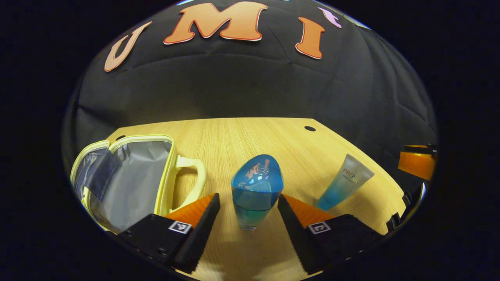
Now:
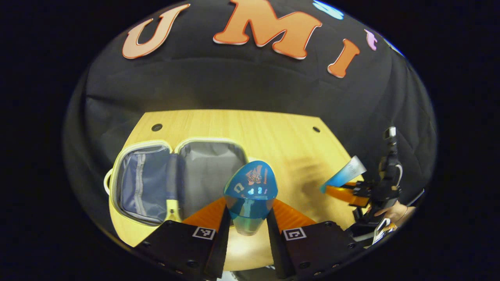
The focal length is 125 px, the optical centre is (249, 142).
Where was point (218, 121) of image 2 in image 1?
[178, 129]
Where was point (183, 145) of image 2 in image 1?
[120, 145]
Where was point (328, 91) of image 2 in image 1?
[311, 78]
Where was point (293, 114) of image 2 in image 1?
[277, 116]
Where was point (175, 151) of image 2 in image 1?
[110, 148]
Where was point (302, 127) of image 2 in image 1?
[290, 127]
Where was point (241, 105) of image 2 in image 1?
[206, 109]
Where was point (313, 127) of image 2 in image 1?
[305, 126]
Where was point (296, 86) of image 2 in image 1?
[266, 75]
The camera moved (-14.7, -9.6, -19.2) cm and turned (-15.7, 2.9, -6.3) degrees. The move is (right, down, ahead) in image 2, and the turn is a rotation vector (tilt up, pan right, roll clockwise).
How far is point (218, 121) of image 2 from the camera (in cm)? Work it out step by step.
Match in image 1: (178, 129)
Lens distortion: too large to triangulate
Estimated depth: about 59.0 cm
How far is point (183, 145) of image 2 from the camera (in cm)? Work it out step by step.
Match in image 1: (120, 145)
Lens distortion: too large to triangulate
Estimated depth: about 37.1 cm
